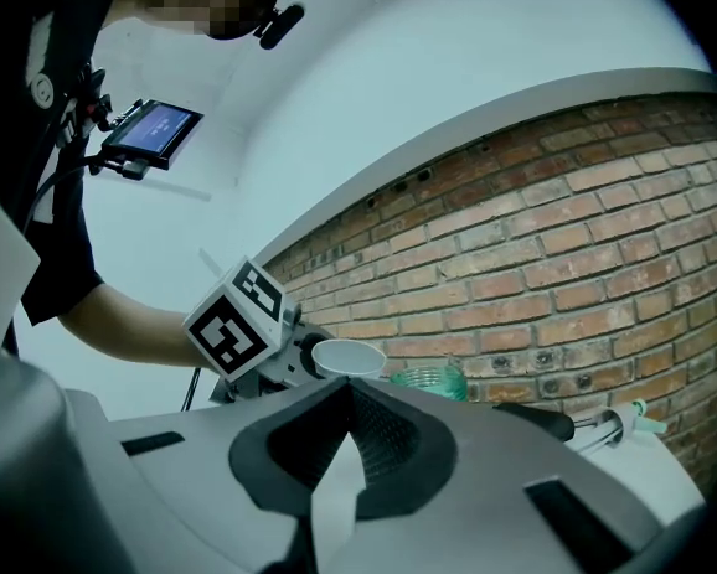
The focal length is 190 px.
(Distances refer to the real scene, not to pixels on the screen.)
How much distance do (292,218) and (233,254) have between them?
0.738m

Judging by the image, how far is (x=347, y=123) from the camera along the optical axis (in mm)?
486

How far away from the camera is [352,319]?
60.0 centimetres

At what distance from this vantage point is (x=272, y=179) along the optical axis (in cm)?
80.0

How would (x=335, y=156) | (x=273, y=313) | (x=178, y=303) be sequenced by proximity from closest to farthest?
(x=273, y=313), (x=335, y=156), (x=178, y=303)

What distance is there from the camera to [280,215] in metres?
0.687

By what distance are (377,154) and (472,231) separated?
294mm

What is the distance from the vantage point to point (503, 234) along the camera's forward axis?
0.349m

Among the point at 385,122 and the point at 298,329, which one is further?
the point at 385,122

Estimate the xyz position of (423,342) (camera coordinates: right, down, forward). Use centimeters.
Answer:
(16.4, 14.0, 44.8)

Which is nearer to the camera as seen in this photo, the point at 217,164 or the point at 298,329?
the point at 298,329

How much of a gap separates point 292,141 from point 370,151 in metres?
0.569

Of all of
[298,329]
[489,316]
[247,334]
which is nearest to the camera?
[247,334]

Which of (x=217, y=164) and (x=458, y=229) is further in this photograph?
(x=217, y=164)

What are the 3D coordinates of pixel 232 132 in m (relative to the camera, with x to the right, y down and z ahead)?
(-1.227, -1.536, 1.293)

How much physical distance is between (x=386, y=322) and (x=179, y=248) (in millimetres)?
1414

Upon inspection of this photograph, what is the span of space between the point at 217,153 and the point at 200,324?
1.972 metres

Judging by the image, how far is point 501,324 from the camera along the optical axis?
341 mm

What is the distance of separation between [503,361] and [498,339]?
0.050 m

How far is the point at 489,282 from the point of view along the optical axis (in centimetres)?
36.5

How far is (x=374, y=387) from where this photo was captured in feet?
0.309

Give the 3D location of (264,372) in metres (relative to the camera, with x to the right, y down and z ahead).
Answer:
(-0.081, 0.075, 0.144)

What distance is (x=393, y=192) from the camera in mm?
537
